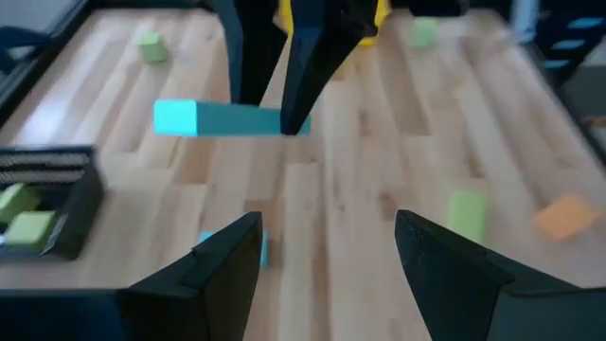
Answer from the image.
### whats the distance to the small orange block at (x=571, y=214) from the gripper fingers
293 mm

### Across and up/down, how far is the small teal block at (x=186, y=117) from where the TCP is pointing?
left by 56 mm, then up by 35 mm

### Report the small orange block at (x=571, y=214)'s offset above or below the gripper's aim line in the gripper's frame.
down by 76 mm

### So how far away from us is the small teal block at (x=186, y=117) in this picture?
117 mm

